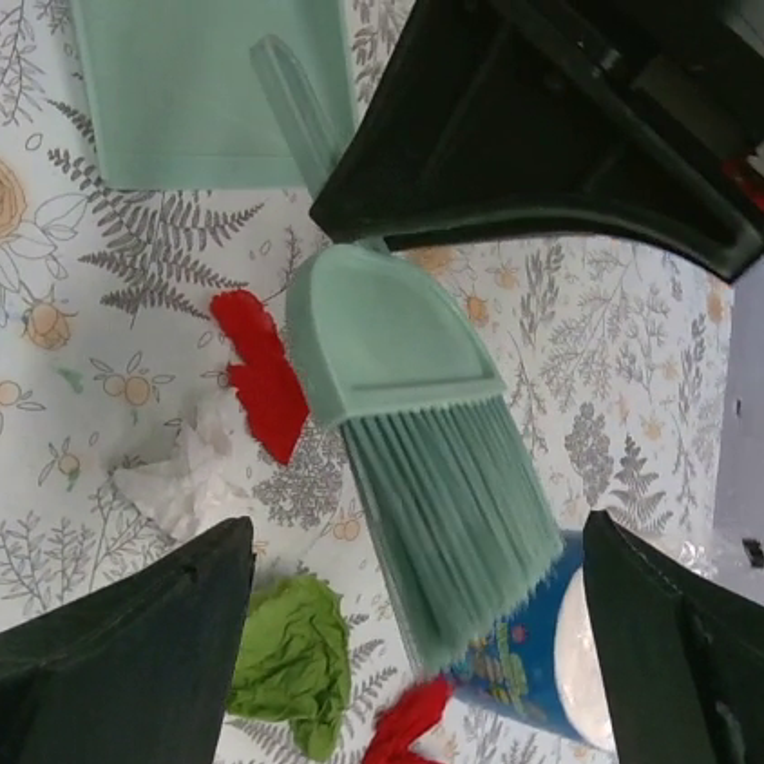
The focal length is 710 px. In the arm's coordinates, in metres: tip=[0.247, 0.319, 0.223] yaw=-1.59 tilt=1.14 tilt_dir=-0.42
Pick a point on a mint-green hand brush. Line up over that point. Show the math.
Mint-green hand brush: at (393, 366)
Spot straight below the gripper: (106, 528)
Error right in the image ≈ 0.018 m
Error up in the image ≈ 0.044 m
Image right, in the arm's axes = (cos(yaw), sin(yaw)) = (cos(-1.59), sin(-1.59)) = (-0.019, -1.000)
Image up, in the arm's axes = (-sin(yaw), cos(yaw)) = (1.000, -0.019)
Move = error right * image right + error up * image up = 0.018 * (-0.019, -1.000) + 0.044 * (1.000, -0.019) = (0.044, -0.019) m
Goal = tip + move = (0.247, 0.319) + (0.044, -0.019) = (0.291, 0.300) m
Distance to move = sqrt(0.044^2 + (-0.019)^2) = 0.048 m
Lined up before moving (within 0.02 m)? 0.048 >= 0.02, so no
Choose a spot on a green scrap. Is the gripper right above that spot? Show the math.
Green scrap: at (292, 670)
Spot straight below the gripper: (106, 528)
Error right in the image ≈ 0.084 m
Error up in the image ≈ -0.066 m
Image right, in the arm's axes = (cos(yaw), sin(yaw)) = (cos(-1.59), sin(-1.59)) = (-0.019, -1.000)
Image up, in the arm's axes = (-sin(yaw), cos(yaw)) = (1.000, -0.019)
Move = error right * image right + error up * image up = 0.084 * (-0.019, -1.000) + (-0.066) * (1.000, -0.019) = (-0.068, -0.083) m
Goal = tip + move = (0.247, 0.319) + (-0.068, -0.083) = (0.179, 0.236) m
Distance to move = sqrt((-0.068)^2 + (-0.083)^2) = 0.107 m
Lined up (within 0.02 m)? 0.107 >= 0.02, so no
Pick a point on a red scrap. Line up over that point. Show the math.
Red scrap: at (265, 381)
Spot straight below the gripper: (106, 528)
Error right in the image ≈ 0.070 m
Error up in the image ≈ 0.073 m
Image right, in the arm's axes = (cos(yaw), sin(yaw)) = (cos(-1.59), sin(-1.59)) = (-0.019, -1.000)
Image up, in the arm's axes = (-sin(yaw), cos(yaw)) = (1.000, -0.019)
Move = error right * image right + error up * image up = 0.070 * (-0.019, -1.000) + 0.073 * (1.000, -0.019) = (0.072, -0.071) m
Goal = tip + move = (0.247, 0.319) + (0.072, -0.071) = (0.319, 0.248) m
Distance to move = sqrt(0.072^2 + (-0.071)^2) = 0.101 m
Lined up before moving (within 0.02 m)? 0.101 >= 0.02, so no
